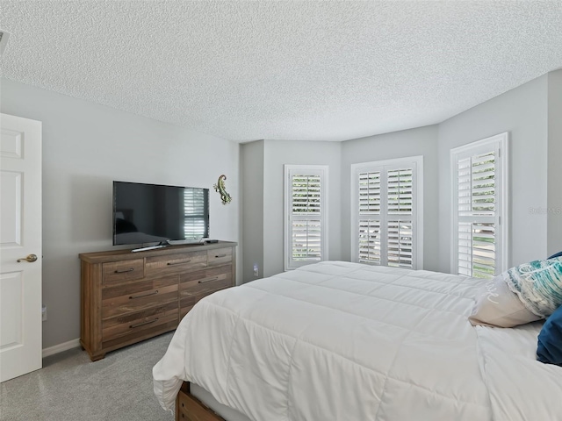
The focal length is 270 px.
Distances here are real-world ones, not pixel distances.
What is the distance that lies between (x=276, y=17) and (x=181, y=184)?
263cm

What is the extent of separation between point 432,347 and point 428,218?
10.0ft

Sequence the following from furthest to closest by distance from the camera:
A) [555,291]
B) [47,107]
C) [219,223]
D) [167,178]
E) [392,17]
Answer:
[219,223], [167,178], [47,107], [392,17], [555,291]

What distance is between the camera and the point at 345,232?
4.43 metres

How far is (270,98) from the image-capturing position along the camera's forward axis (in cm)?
281

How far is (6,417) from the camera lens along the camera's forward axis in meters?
1.79

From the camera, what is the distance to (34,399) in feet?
6.42

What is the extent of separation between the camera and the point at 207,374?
1.52m

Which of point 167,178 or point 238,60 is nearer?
point 238,60

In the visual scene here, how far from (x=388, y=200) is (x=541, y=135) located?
6.22 ft

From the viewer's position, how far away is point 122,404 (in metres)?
1.91

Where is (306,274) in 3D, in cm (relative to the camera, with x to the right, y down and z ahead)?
(21, 55, 229)

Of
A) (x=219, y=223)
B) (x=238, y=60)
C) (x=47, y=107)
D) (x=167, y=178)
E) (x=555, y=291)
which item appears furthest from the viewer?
(x=219, y=223)

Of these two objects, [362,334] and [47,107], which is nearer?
[362,334]

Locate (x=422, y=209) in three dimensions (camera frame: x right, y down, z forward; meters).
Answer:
(1.97, -0.02, 3.78)

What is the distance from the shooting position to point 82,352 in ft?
8.69

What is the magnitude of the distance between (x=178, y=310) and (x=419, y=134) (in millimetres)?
3871

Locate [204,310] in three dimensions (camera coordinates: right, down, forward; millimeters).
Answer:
(-480, 623, 1696)

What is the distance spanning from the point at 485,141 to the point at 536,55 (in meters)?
0.99

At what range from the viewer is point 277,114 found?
3260 mm

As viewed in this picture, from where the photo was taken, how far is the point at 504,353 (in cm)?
101

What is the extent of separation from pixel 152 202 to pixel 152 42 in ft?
5.56

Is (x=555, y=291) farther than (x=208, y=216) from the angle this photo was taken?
No
